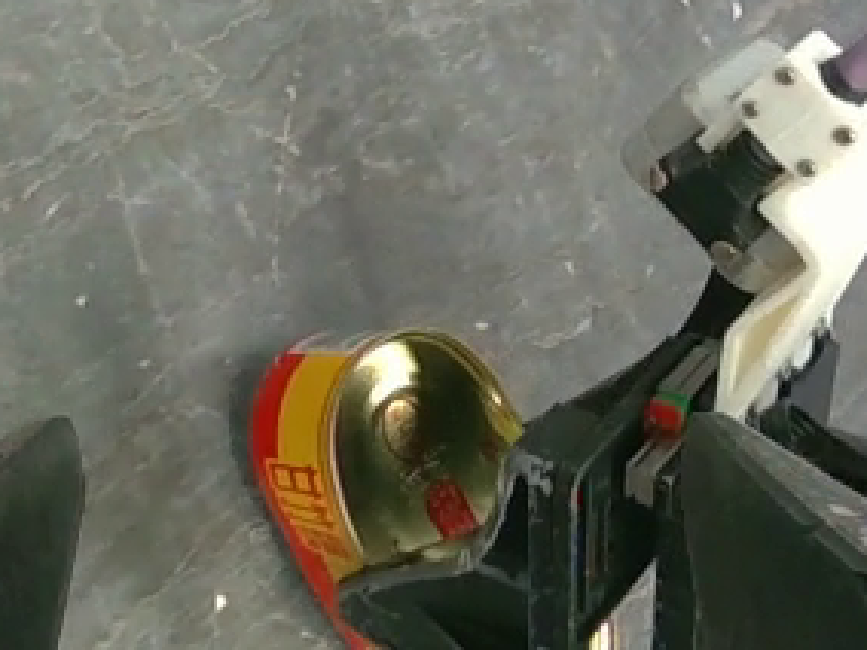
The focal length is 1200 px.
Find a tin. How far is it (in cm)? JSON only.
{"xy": [386, 428], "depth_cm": 33.1}
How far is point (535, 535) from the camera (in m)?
0.238
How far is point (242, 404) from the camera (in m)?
0.368
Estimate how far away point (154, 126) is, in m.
0.366
